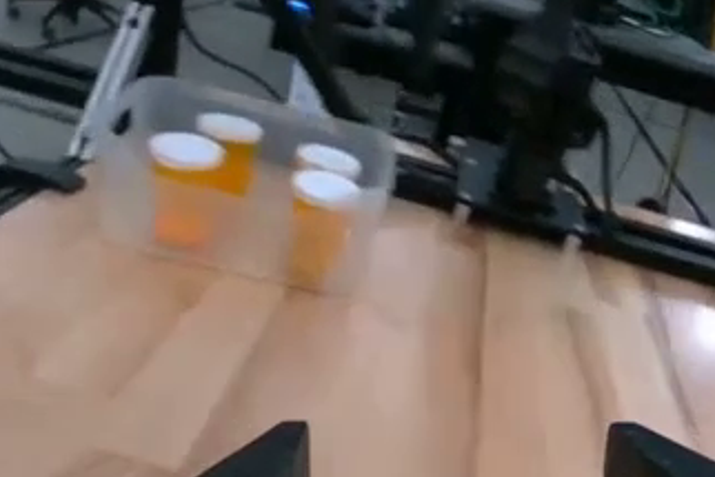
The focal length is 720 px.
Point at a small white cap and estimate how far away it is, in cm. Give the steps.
Pixel: (323, 189)
Opposite edges: (295, 184), (358, 195)
Size in pixels = √((358 − 295)² + (195 − 184)²) = 64 px
Real size ≈ 4.1 cm
Distance from the camera = focal length × real size / size in pixels = 720 × 4.1 / 64 = 46.1 cm
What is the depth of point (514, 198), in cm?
67.2
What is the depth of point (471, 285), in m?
0.563
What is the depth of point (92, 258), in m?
0.464
